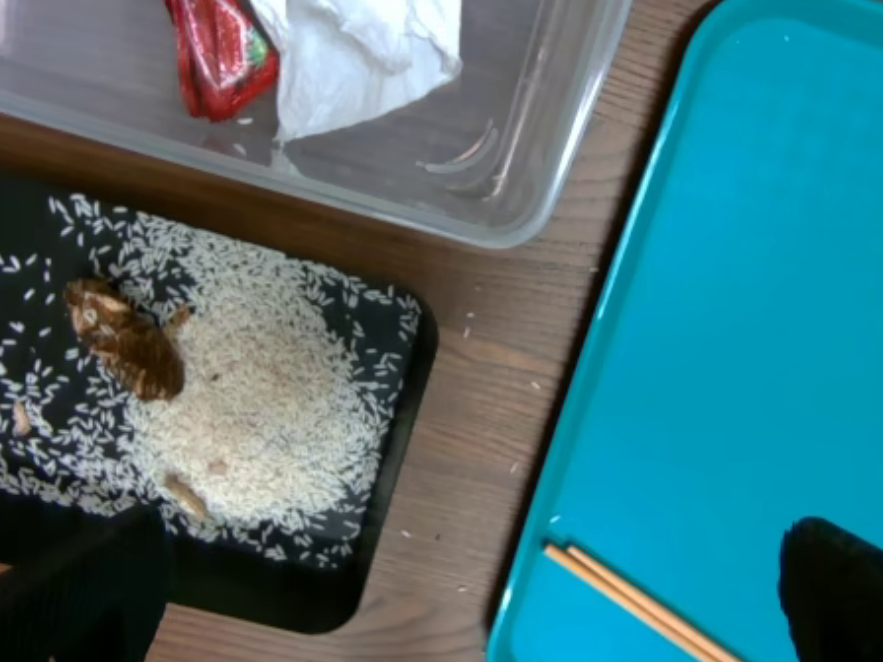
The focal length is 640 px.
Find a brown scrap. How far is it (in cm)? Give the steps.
Position in the image: (133, 345)
Edge pixels: (70, 284), (179, 392)
Apparent span = sqrt((179 - 70)^2 + (392 - 284)^2) = 153 px
True span: about 7.3 cm
Depth = focal length * true span / apparent span = 640 * 7.3 / 153 = 30.5 cm
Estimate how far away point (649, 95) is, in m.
0.310
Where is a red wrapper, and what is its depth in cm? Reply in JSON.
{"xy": [229, 60], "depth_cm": 27.6}
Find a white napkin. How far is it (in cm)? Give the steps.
Position in the image: (361, 14)
Edge pixels: (280, 49), (458, 49)
Apparent span = 458 - 280 = 178 px
True span: about 7.6 cm
Depth = focal length * true span / apparent span = 640 * 7.6 / 178 = 27.3 cm
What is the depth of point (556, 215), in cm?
32.1
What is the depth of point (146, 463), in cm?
33.8
